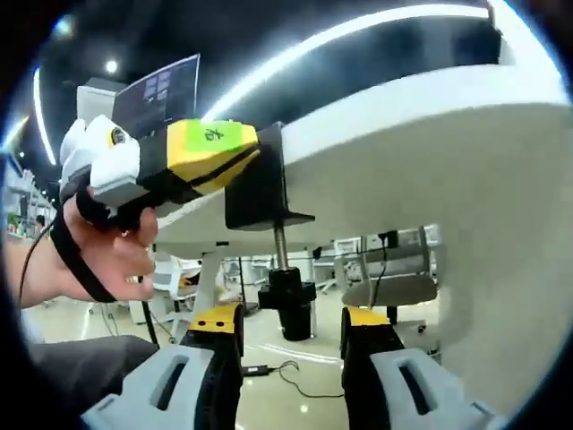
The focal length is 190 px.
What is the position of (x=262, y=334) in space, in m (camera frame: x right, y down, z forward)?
(-0.251, 0.935, 1.246)

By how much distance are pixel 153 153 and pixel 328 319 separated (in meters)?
1.72

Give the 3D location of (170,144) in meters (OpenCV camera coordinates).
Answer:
(-0.059, -0.033, 0.070)

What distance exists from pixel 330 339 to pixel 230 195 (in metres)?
1.36

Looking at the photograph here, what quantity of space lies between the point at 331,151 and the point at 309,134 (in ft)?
0.05

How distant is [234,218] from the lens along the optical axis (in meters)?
0.12

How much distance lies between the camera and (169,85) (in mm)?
596

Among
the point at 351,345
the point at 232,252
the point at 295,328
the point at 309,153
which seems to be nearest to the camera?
the point at 351,345

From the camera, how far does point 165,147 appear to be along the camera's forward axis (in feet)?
0.23

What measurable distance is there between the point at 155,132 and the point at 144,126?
3.55 inches

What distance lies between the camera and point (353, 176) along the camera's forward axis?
116 millimetres

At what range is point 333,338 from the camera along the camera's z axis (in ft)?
3.65

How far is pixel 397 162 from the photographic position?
95 mm

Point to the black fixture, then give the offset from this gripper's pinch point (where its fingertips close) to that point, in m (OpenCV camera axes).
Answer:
[260,184], offset (-0.031, -0.073, -0.023)

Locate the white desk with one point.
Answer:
[430, 134]

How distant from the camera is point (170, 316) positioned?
3.819 feet

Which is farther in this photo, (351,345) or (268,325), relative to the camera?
(268,325)

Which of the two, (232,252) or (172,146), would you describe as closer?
(172,146)

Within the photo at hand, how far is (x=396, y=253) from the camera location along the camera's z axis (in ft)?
3.36
